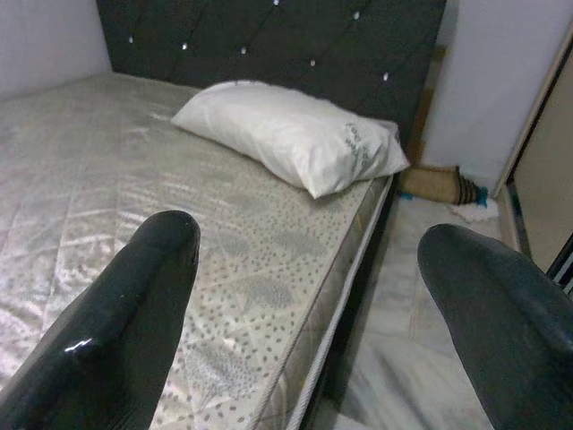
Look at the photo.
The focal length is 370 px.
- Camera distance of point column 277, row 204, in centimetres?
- about 84.4 centimetres
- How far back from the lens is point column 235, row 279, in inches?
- about 25.1 inches
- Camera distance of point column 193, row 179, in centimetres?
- about 92.2 centimetres
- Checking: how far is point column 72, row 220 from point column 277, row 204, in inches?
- about 17.1 inches
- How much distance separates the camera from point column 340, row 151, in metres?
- about 0.854 metres
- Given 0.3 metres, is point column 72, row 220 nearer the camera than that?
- no
